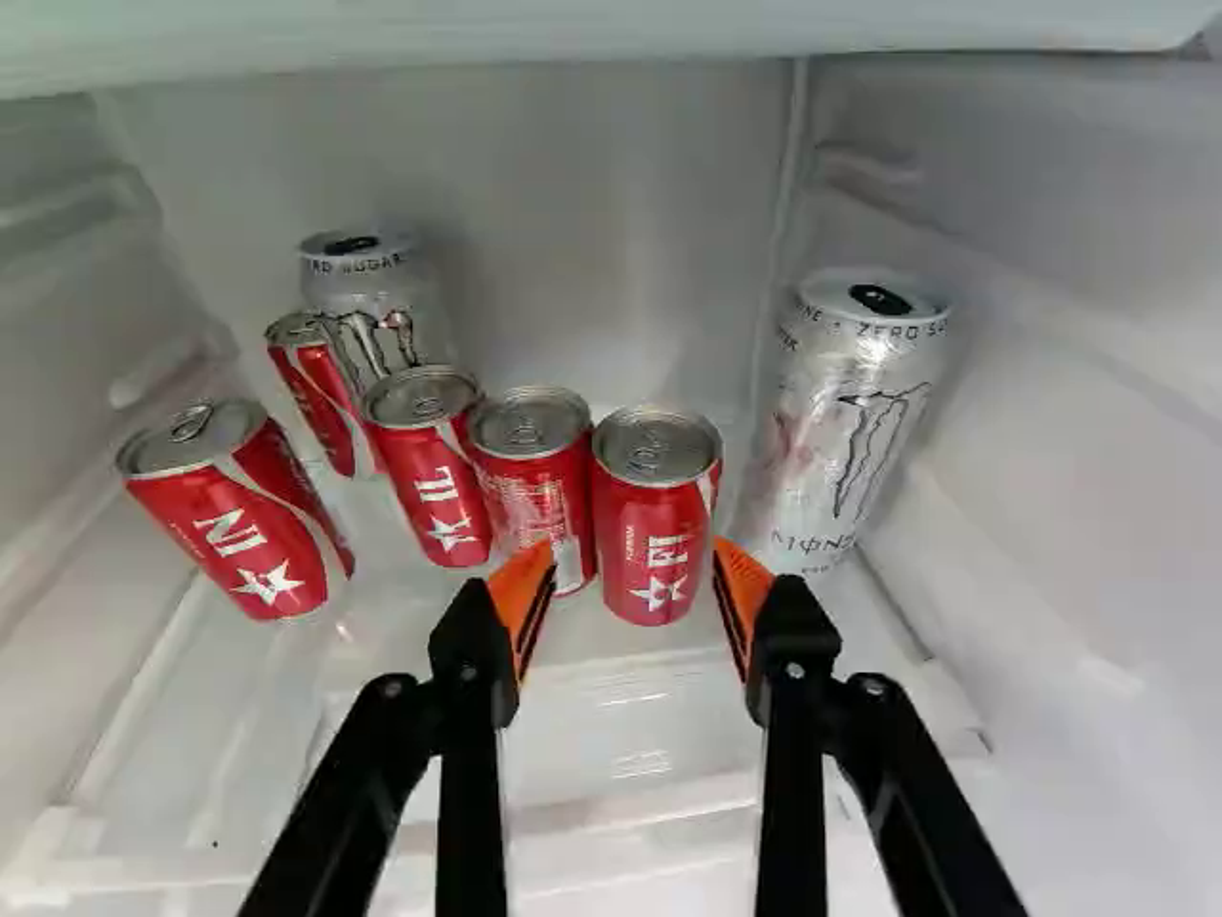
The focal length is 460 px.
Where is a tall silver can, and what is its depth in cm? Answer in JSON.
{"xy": [854, 354], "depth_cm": 16.4}
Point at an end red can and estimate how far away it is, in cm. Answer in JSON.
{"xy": [413, 409], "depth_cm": 20.9}
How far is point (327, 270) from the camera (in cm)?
21.0
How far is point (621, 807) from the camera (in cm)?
17.9
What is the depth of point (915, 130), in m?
0.20
